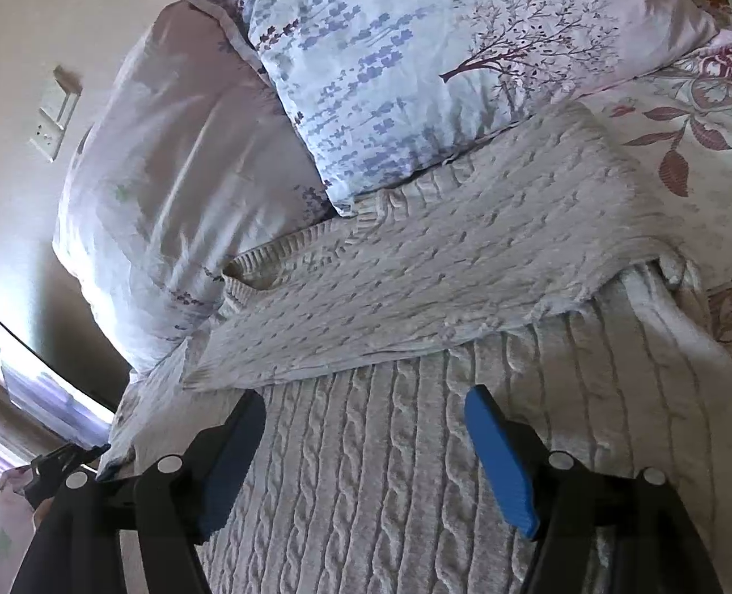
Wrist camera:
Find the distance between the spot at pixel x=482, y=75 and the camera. It's roughly 19.4 centimetres from the lens.
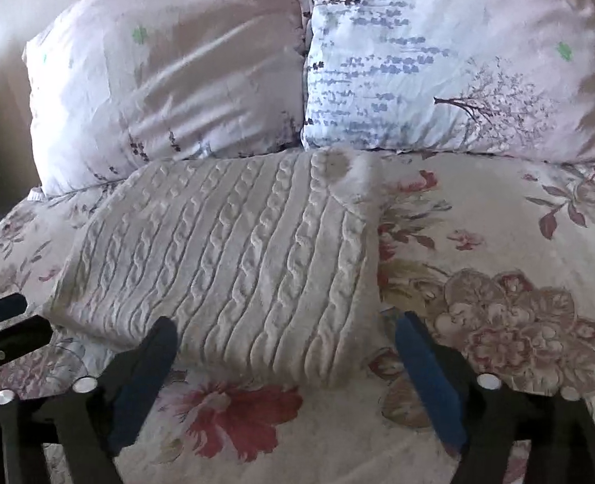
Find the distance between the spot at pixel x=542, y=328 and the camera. It's roughly 14.6 centimetres from the lens.
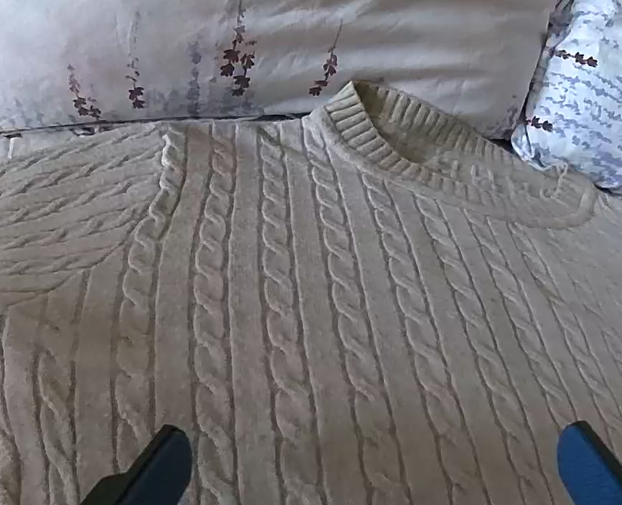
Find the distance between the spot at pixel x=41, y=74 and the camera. It's roughly 21.8 centimetres from the lens.
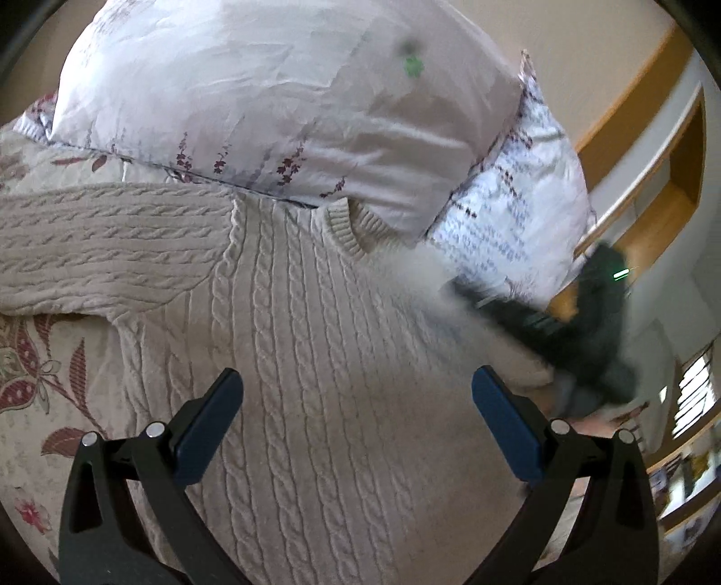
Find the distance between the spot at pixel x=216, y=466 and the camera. It's roughly 10.2 centimetres from the lens.
